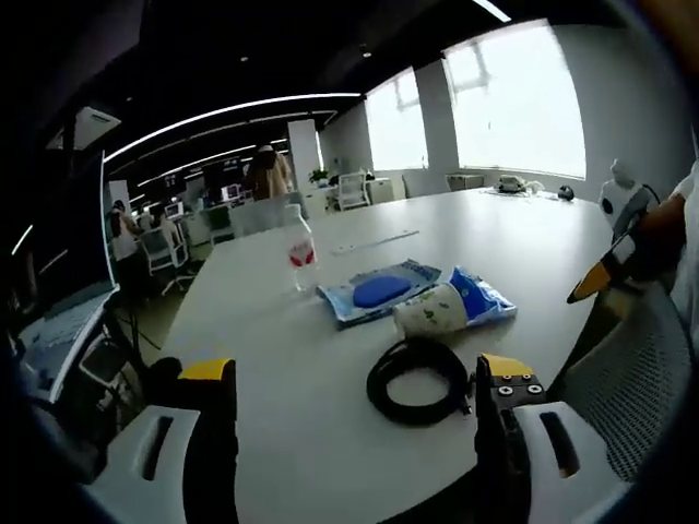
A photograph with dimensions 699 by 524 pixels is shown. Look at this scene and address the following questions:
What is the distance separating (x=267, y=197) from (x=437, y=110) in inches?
103.97

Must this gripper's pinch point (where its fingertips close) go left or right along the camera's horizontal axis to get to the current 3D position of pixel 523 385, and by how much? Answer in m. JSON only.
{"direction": "right", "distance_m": 0.067}

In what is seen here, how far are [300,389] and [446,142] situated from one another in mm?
3393

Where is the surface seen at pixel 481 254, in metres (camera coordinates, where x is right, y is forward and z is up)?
(0.305, 0.507, 0.012)

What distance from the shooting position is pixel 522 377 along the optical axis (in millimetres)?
66

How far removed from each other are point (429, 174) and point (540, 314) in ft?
5.599

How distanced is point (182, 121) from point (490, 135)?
518.3 cm

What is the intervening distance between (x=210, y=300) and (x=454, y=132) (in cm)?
323.9

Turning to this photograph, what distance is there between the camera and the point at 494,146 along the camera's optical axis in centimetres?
215.7

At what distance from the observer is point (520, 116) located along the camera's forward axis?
1665 mm

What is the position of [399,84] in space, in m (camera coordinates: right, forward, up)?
(0.753, 3.155, 3.079)

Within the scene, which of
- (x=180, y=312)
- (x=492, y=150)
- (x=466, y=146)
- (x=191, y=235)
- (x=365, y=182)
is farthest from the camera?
(x=191, y=235)

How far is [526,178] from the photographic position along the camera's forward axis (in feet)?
6.187

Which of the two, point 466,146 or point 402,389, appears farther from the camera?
point 466,146

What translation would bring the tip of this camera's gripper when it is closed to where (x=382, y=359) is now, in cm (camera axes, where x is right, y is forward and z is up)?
(3.4, 12.9, -6.7)

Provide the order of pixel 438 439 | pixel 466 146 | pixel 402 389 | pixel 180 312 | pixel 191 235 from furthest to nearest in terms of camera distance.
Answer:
1. pixel 191 235
2. pixel 466 146
3. pixel 180 312
4. pixel 402 389
5. pixel 438 439

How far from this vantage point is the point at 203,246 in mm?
4342

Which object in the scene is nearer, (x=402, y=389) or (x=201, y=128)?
(x=402, y=389)

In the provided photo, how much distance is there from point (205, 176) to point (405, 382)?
12.167 feet

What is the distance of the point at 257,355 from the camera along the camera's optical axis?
0.298 m

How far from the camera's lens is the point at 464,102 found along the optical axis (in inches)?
87.99

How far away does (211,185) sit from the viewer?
2.841 m

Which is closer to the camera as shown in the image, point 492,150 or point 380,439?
point 380,439

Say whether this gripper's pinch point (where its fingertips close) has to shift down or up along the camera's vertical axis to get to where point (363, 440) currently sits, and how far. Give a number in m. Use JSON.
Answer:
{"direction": "down", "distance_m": 0.121}

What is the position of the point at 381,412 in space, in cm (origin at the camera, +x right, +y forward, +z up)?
(2.6, 19.8, -15.5)

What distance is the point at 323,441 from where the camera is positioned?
0.561 ft

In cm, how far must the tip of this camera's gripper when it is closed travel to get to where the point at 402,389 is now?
14.4
